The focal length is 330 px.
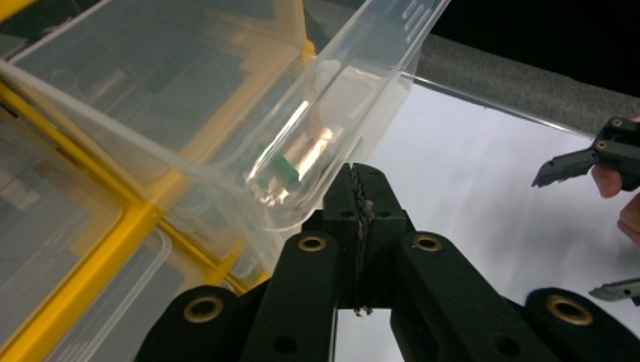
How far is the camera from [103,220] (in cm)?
13.1

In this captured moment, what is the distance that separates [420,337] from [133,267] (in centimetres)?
13.0

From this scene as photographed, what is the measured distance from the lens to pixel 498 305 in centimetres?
5.6

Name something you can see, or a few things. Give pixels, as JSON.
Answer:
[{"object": "clear drawer", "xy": [317, 97]}]

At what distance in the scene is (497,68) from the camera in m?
1.27

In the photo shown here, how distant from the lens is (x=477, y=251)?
33.9 centimetres

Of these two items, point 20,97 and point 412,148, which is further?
point 412,148

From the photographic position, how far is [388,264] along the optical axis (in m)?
0.08

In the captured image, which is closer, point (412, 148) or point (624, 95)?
point (412, 148)

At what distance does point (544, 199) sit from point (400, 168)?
160 mm

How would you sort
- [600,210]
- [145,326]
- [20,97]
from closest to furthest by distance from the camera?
[20,97] < [145,326] < [600,210]

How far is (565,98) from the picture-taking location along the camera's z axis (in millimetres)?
1192

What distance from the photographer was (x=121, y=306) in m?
0.14

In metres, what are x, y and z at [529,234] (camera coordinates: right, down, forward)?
(0.221, 0.056, 0.344)

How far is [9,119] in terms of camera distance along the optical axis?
0.302 ft

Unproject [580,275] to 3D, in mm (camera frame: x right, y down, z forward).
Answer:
(257, 93, 321)

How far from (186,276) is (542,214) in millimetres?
360

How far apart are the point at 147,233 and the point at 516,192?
1.230 feet
